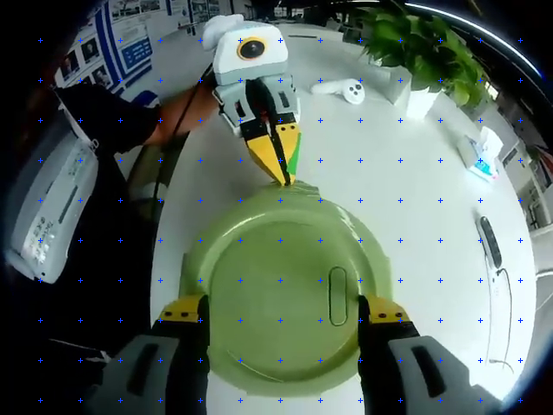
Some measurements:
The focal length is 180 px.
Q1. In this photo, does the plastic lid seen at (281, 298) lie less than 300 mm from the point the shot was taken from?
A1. Yes

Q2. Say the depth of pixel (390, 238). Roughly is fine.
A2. That's 214 mm.

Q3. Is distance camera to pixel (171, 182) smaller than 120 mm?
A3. No

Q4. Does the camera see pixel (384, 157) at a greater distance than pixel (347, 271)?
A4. Yes

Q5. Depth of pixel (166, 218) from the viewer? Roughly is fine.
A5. Pixel (166, 218) sits about 225 mm away.

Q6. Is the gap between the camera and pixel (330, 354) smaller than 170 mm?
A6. Yes

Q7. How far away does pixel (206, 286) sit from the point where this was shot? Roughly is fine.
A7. It's roughly 116 mm from the lens.

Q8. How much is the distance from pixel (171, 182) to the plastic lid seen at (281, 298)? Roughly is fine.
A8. About 254 mm, straight-line.

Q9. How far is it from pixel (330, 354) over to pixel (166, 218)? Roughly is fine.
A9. Roughly 259 mm in a straight line.

